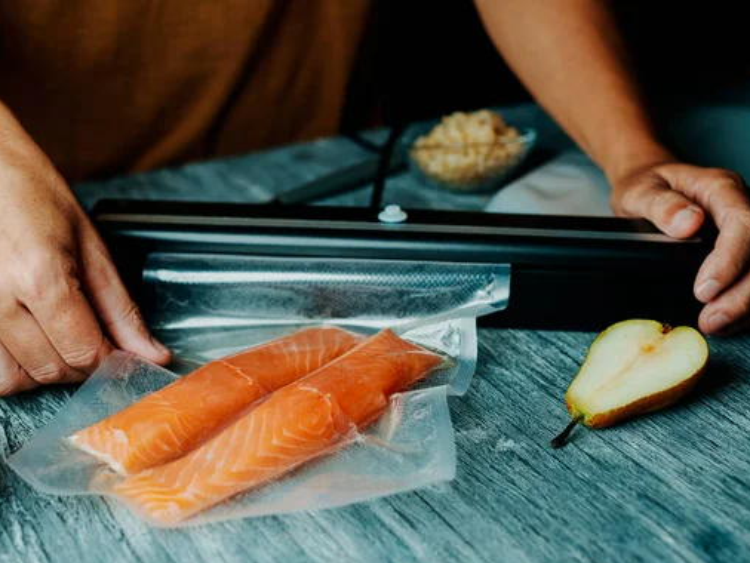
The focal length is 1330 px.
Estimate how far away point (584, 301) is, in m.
0.767
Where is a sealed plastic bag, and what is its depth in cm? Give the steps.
Position in the image: (294, 408)
Endpoints: (18, 470), (503, 301)
Span in pixels = sqrt((503 - 18)^2 + (470 - 301)^2) = 514 px
Actual span: about 26.6 cm
Depth = focal length * actual span / span in pixels = 1330 * 26.6 / 514 = 68.8 cm
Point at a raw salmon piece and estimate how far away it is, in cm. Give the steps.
Position in the image: (280, 431)
Endpoints: (135, 511), (429, 351)
Span in pixels = sqrt((429 - 135)^2 + (511 - 351)^2) = 335 px
Actual span: about 16.7 cm
Depth = focal length * actual span / span in pixels = 1330 * 16.7 / 335 = 66.3 cm
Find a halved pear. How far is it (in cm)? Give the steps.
Position in the image: (633, 374)
Endpoints: (550, 443), (701, 337)
Span in pixels = sqrt((701 - 550)^2 + (443 - 337)^2) = 184 px
Actual span: about 9.7 cm
Depth = focal length * actual span / span in pixels = 1330 * 9.7 / 184 = 70.1 cm
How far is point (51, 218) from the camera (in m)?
0.698
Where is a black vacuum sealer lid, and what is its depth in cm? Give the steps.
Position in the image: (532, 249)
Endpoints: (92, 214), (692, 276)
Span in pixels = sqrt((692 - 92)^2 + (276 - 214)^2) = 603 px
Actual span: about 34.5 cm
Depth = focal length * actual span / span in pixels = 1330 * 34.5 / 603 = 76.1 cm
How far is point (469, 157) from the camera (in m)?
0.920
